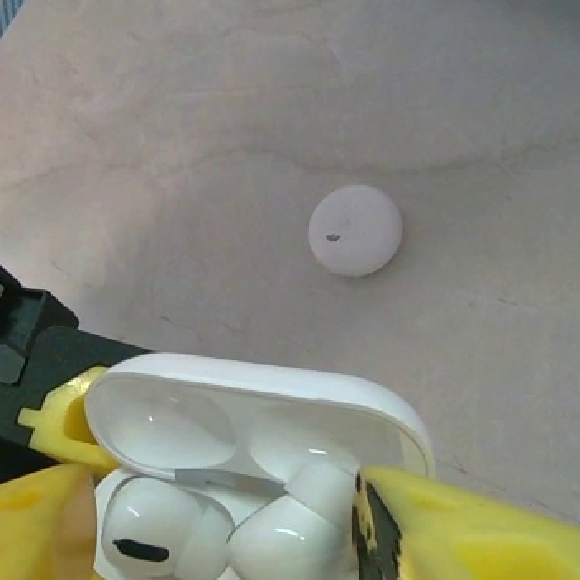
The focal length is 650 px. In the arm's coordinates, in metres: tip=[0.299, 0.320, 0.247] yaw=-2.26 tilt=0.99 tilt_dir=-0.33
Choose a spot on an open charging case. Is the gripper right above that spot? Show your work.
Open charging case: pixel (189, 427)
Where the gripper would land: (260, 505)
Offset right in the picture: about -0.010 m
Offset up in the picture: about 0.012 m
Picture right, in the arm's axes = (cos(yaw), sin(yaw)) = (cos(-2.26), sin(-2.26)) = (-0.636, -0.772)
Picture up, in the arm's axes = (-sin(yaw), cos(yaw)) = (0.772, -0.636)
Move = offset right * picture right + offset up * picture up = -0.010 * (-0.636, -0.772) + 0.012 * (0.772, -0.636) = (0.016, 0.000) m
Target = tip + move = (0.299, 0.320) + (0.016, 0.000) = (0.315, 0.320) m
Length of the move = sqrt(0.016^2 + 0.000^2) = 0.016 m
Lined up (within 0.02 m)? 0.016 < 0.02, so yes
